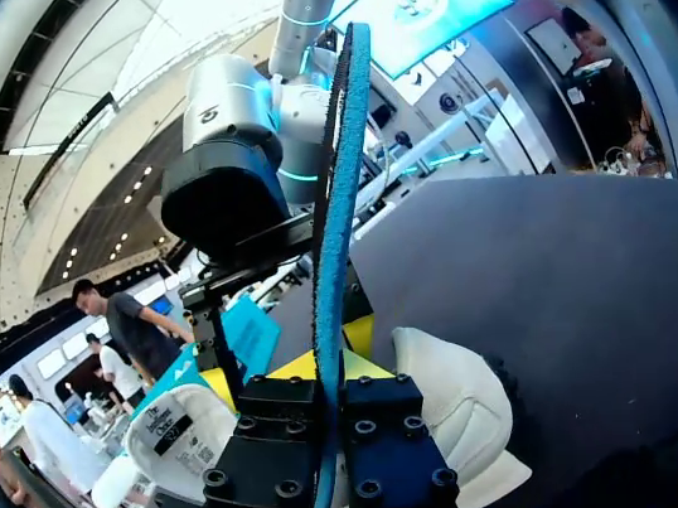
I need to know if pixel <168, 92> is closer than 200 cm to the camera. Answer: no
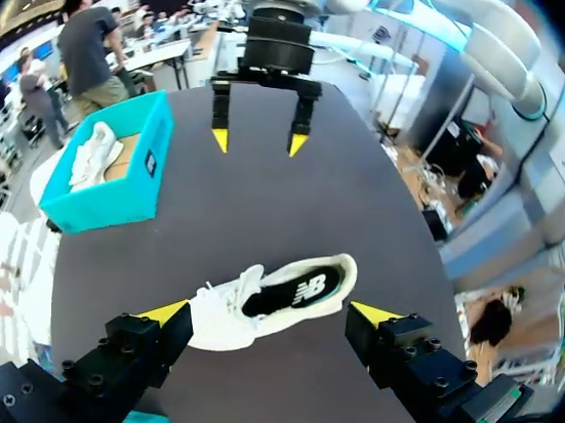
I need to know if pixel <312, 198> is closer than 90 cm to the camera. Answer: yes
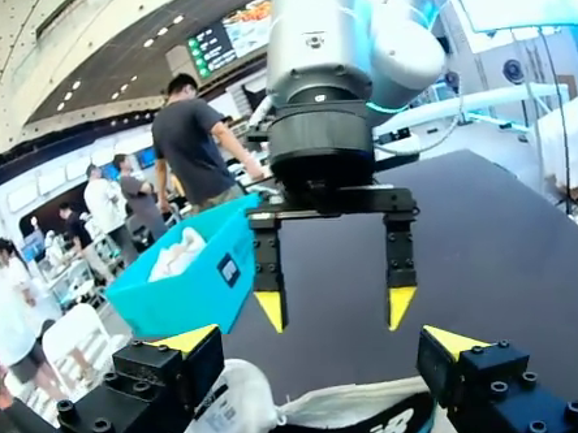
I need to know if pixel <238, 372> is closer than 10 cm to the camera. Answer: no
